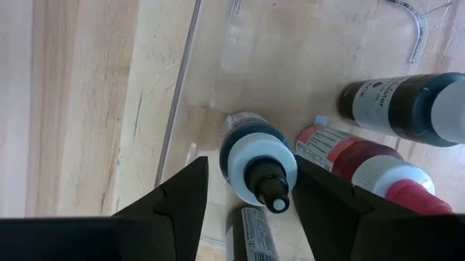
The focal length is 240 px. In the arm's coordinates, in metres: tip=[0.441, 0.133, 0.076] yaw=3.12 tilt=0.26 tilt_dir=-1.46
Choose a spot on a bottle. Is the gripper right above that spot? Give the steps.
Bottle: pixel (399, 106)
Going straight down, the gripper lands at: (254, 168)
Gap right in the image ≈ 0.074 m
Gap up in the image ≈ 0.029 m
Image right, in the arm's axes = (cos(yaw), sin(yaw)) = (cos(3.12), sin(3.12)) = (-1.000, 0.022)
Image up, in the arm's axes = (-sin(yaw), cos(yaw)) = (-0.022, -1.000)
Move = gap right × image right + gap up × image up = 0.074 × (-1.000, 0.022) + 0.029 × (-0.022, -1.000) = (-0.075, -0.027) m
New position = tip + move = (0.441, 0.133) + (-0.075, -0.027) = (0.366, 0.106) m
Distance to move = √((-0.075)² + (-0.027)²) = 0.080 m
Lined up (within 0.02 m)? 0.080 ≥ 0.02, so no
